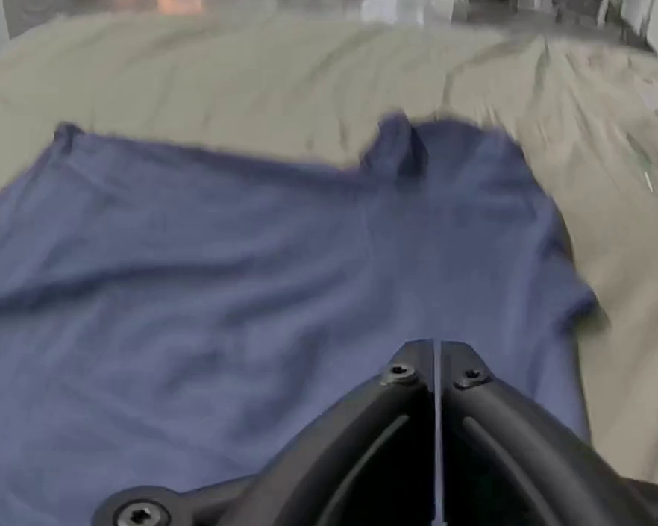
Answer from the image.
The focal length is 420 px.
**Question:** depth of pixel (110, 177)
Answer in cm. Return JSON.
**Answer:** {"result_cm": 46.1}

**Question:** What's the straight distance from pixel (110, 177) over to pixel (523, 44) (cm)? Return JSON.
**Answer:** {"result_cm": 86.5}

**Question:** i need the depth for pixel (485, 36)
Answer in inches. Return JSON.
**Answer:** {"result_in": 32.4}

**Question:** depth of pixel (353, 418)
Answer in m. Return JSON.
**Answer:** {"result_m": 0.083}

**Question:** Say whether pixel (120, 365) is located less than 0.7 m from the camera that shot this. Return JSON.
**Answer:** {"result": true}

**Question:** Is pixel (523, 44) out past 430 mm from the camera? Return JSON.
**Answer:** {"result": true}

